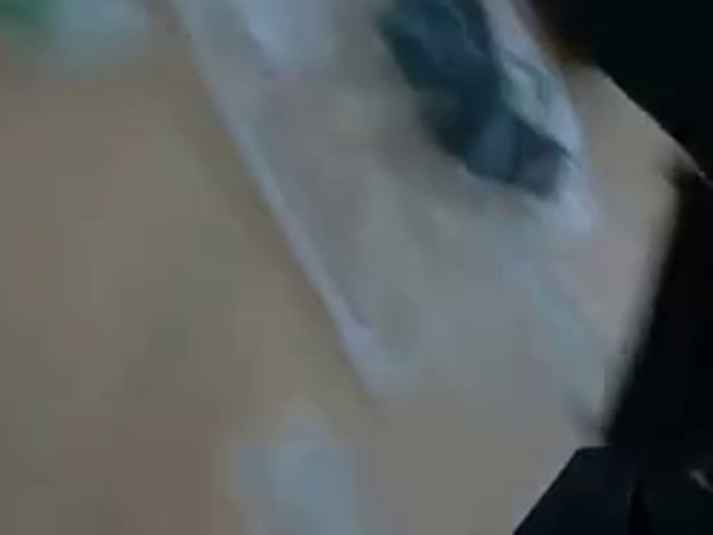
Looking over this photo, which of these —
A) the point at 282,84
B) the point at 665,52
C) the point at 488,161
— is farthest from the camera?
the point at 488,161

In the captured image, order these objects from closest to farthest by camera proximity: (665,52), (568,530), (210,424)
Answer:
(568,530)
(665,52)
(210,424)

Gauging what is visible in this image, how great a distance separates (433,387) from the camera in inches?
12.53

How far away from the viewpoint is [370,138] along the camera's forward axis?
32.8 cm

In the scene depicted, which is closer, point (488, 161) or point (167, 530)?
point (167, 530)

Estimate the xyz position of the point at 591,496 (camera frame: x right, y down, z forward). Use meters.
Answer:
(0.022, 0.021, 0.084)

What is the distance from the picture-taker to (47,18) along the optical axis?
25.3cm

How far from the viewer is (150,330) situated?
0.25 meters

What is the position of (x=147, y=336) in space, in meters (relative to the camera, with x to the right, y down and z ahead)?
(-0.052, 0.018, 0.253)

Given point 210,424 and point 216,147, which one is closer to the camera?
point 210,424

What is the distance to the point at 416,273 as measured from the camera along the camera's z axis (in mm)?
327

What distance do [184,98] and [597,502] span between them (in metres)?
0.22

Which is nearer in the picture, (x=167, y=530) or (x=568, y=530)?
(x=568, y=530)

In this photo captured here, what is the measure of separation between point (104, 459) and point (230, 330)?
0.167 feet

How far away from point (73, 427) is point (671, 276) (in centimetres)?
14.4

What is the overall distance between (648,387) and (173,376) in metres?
0.13

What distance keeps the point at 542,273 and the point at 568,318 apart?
0.075 ft

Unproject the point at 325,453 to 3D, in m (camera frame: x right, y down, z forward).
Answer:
(-0.008, 0.056, 0.280)

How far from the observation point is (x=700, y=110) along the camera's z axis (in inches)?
4.44

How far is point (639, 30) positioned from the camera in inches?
4.67

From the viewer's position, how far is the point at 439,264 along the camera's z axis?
0.34 m

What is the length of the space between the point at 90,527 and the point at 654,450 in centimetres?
13.3

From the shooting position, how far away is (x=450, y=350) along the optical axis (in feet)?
1.08
